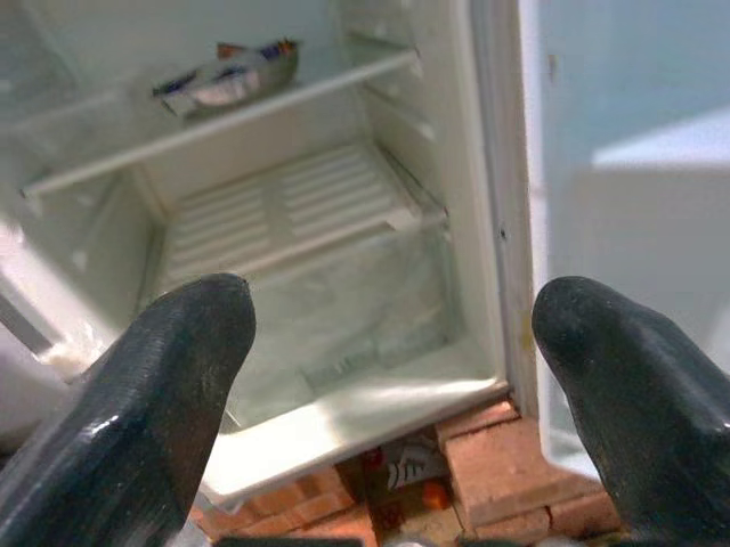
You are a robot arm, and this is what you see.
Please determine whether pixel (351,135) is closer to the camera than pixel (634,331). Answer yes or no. no
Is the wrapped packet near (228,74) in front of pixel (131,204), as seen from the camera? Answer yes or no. yes
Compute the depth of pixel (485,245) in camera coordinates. around 47.4 cm
